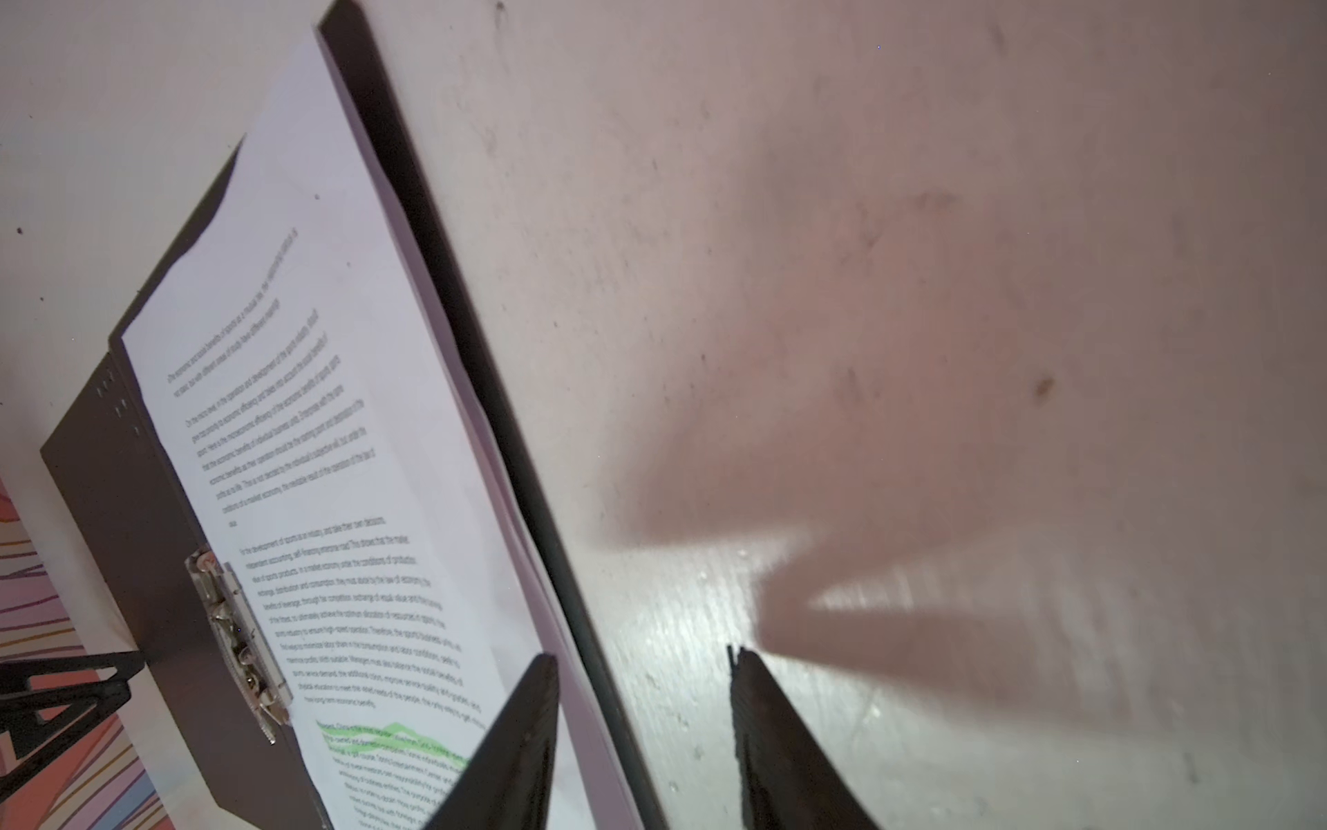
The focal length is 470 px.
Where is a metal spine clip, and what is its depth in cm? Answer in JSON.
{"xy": [237, 632], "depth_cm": 26.1}
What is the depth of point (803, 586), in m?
0.10
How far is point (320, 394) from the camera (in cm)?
15.9
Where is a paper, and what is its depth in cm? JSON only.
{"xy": [315, 430], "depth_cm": 16.5}
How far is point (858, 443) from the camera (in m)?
0.08
